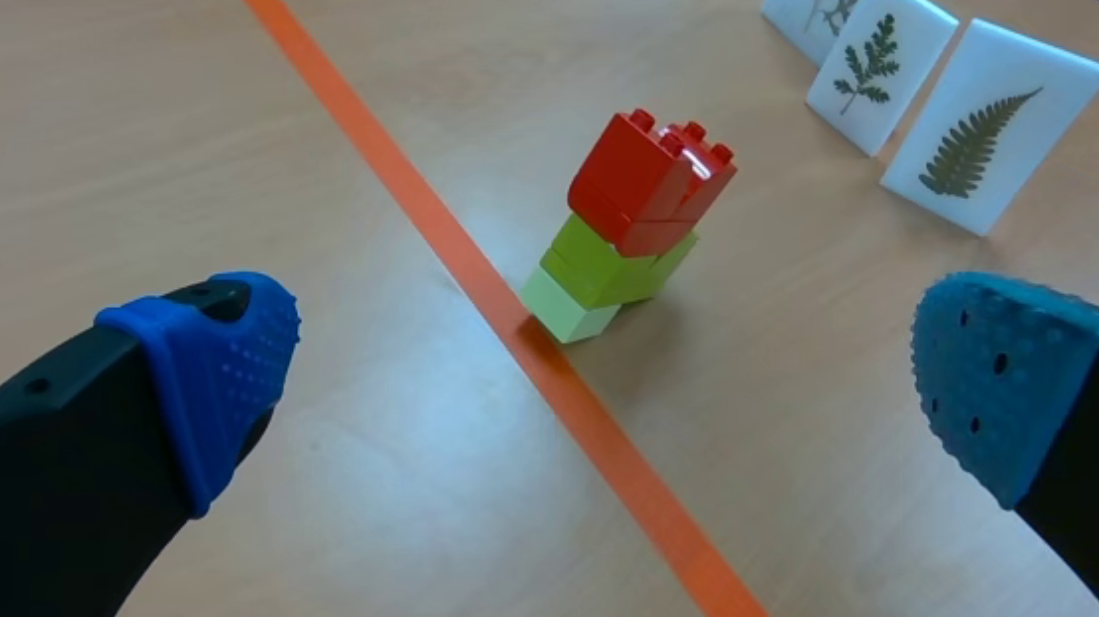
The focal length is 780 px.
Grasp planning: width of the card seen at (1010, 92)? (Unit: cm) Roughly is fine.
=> ~6 centimetres
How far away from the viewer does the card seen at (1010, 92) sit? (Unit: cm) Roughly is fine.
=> ~38 centimetres
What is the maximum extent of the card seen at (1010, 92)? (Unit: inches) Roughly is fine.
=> ~4 inches
